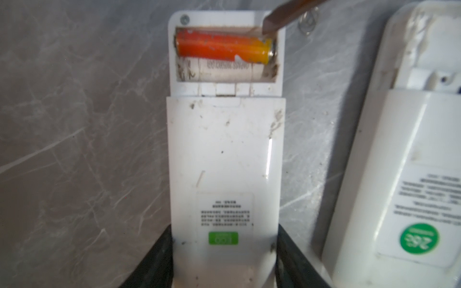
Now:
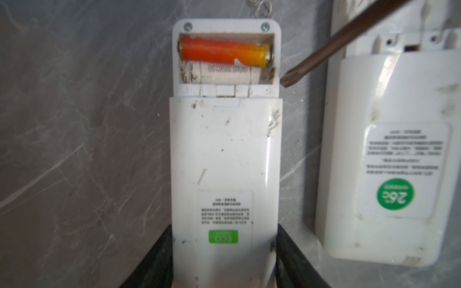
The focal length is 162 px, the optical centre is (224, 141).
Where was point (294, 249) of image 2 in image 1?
on the gripper
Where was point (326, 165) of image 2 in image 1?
[348, 195]
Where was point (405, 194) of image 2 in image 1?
[430, 240]
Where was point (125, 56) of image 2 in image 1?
[144, 40]
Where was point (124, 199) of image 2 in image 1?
[121, 194]
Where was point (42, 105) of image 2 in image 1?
[41, 77]
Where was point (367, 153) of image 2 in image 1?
[399, 193]
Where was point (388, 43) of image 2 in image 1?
[443, 81]
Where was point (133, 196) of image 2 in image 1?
[133, 193]
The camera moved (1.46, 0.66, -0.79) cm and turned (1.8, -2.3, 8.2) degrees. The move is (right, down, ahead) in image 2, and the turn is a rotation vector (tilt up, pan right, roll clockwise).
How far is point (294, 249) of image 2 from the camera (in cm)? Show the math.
In image 1: it moves with the camera, so can't triangulate
Estimated depth ≈ 7.2 cm
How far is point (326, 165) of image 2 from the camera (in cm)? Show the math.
In image 1: (348, 195)
Lens distortion: small
Corrected for the turn = (348, 195) rotated by (-1.8, 2.3, -8.2) degrees = (367, 183)
Parallax in x = 367 - 326 = 41 px
Pixels from centre = 367 - 224 = 143 px
Depth = (focal length * move right - pixels from centre * move ahead) / parallax = (162 * 1.46 - 143 * (-0.79)) / 41 = (236.52 - (-112.97)) / 41 = 349.49 / 41 = 8.5 cm
